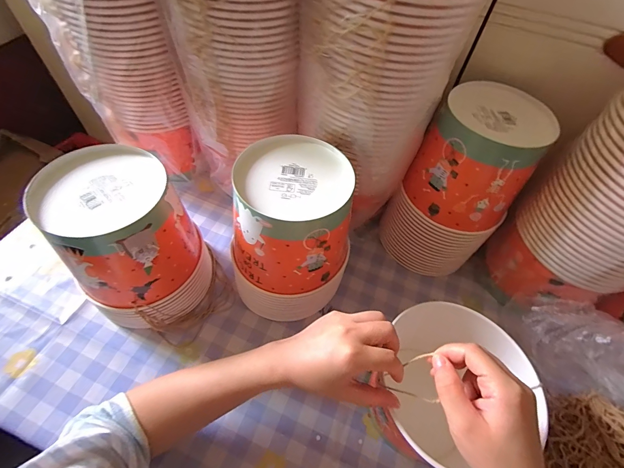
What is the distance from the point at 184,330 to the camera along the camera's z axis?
454mm

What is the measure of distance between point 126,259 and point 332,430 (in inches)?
12.57

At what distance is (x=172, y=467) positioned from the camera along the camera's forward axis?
0.365 metres

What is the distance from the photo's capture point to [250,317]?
0.480 m

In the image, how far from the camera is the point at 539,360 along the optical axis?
1.500ft

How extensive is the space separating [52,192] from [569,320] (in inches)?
24.98

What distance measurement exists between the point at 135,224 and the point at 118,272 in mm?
66

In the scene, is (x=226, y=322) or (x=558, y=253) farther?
(x=226, y=322)

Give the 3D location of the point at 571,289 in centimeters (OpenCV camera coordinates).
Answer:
(35.4, 7.5, 43.7)

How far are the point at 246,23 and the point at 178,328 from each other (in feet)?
1.283

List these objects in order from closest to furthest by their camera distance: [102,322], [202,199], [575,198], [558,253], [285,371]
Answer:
[285,371], [575,198], [558,253], [102,322], [202,199]

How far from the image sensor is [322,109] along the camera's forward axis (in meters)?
0.365

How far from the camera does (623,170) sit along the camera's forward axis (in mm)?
304

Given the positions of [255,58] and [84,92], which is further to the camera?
[84,92]

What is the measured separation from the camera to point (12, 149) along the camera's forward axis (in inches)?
32.68

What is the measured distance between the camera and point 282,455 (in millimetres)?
385

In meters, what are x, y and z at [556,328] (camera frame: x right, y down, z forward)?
(0.321, 0.124, 0.420)

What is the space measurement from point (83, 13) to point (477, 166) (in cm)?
48.1

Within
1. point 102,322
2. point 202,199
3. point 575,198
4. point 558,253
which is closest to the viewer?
point 575,198

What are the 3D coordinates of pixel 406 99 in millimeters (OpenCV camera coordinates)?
(102, -145, 345)

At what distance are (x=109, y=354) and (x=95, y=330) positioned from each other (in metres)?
0.045

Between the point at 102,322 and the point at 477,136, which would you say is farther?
the point at 102,322

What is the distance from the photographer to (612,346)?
0.384 meters
